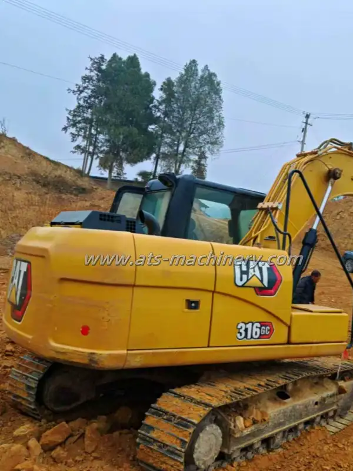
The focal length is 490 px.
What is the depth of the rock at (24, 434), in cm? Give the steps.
Edges: (12, 438), (39, 428)
Physical span ≈ 22.6 cm
Span in pixels = √((39 − 12)² + (438 − 428)²) = 29 px
Depth = focal length × physical span / span in pixels = 490 × 22.6 / 29 = 381.9 cm
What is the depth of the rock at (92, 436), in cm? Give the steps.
Edges: (94, 423), (90, 453)
Physical span ≈ 23.5 cm
Span in pixels = √((94 − 90)² + (453 − 423)²) = 30 px
Depth = focal length × physical span / span in pixels = 490 × 23.5 / 30 = 383.8 cm
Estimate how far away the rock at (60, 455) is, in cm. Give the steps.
Edges: (53, 460), (65, 449)
Physical span ≈ 11.7 cm
Span in pixels = √((65 − 53)² + (460 − 449)²) = 16 px
Depth = focal length × physical span / span in pixels = 490 × 11.7 / 16 = 358.3 cm
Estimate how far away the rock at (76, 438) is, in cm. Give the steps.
Edges: (66, 445), (83, 430)
Physical span ≈ 17.4 cm
Span in pixels = √((83 − 66)² + (445 − 430)²) = 23 px
Depth = focal length × physical span / span in pixels = 490 × 17.4 / 23 = 370.7 cm
